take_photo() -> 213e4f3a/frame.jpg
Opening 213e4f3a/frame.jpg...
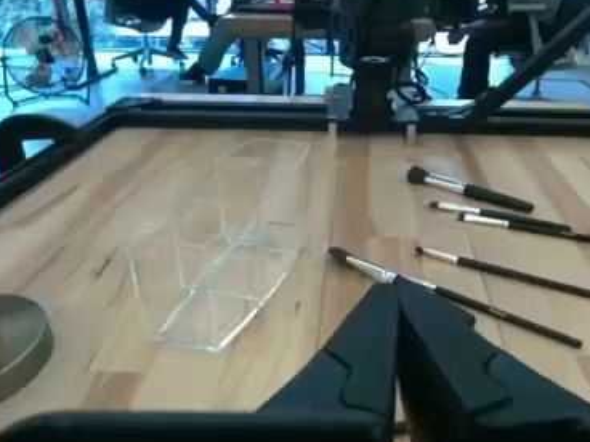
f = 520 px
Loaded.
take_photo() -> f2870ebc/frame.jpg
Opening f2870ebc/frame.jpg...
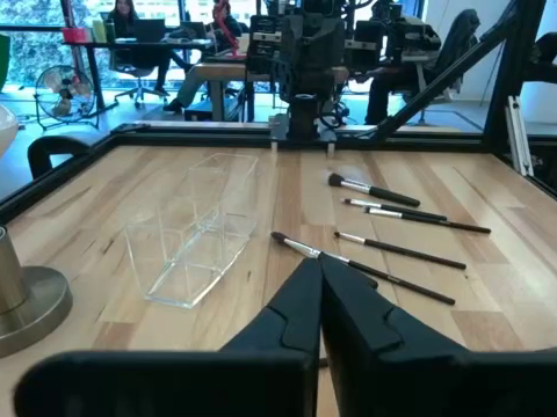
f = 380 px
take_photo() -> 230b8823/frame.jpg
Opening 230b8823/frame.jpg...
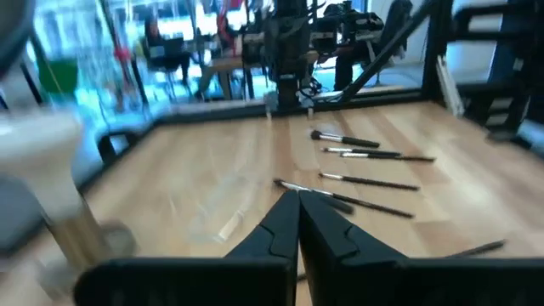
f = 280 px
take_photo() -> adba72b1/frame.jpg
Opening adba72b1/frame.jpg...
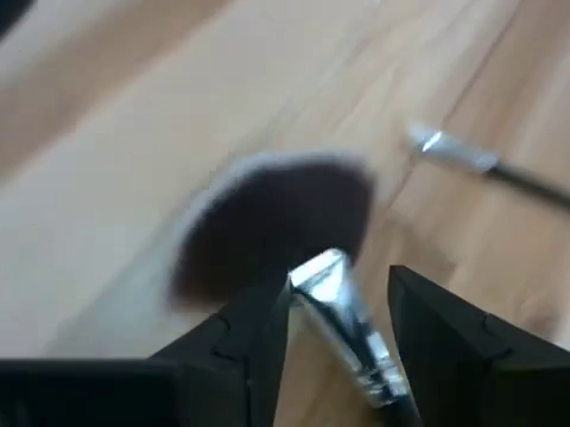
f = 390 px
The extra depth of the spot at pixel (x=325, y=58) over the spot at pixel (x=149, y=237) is 4 cm.
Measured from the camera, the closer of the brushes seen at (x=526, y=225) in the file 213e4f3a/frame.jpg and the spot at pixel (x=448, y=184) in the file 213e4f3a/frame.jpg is the brushes seen at (x=526, y=225) in the file 213e4f3a/frame.jpg.
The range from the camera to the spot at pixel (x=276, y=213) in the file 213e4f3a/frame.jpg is 50 cm.
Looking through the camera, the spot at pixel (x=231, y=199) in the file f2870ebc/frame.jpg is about 52 cm away.
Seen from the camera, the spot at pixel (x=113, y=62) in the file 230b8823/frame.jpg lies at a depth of 358 cm.
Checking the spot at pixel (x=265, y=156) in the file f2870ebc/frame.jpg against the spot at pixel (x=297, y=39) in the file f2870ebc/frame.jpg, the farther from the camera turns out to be the spot at pixel (x=265, y=156) in the file f2870ebc/frame.jpg.
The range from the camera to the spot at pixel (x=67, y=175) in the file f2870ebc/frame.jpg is 58 cm.
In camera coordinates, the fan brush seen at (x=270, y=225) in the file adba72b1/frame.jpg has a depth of 13 cm.
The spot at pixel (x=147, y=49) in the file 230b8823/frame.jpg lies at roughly 353 cm from the camera.
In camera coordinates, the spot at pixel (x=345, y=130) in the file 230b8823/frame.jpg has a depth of 58 cm.
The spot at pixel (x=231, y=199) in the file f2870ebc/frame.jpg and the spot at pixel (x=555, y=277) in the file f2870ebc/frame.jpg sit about 38 cm from each other.
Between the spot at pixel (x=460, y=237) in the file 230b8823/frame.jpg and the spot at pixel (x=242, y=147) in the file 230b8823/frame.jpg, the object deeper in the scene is the spot at pixel (x=242, y=147) in the file 230b8823/frame.jpg.
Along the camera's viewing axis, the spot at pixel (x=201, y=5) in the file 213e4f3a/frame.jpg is 359 cm out.
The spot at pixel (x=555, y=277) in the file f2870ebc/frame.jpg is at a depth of 36 cm.
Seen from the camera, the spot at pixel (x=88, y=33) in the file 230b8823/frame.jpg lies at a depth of 346 cm.
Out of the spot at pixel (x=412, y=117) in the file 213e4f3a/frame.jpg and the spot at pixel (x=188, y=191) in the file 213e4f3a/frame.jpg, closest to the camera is the spot at pixel (x=188, y=191) in the file 213e4f3a/frame.jpg.
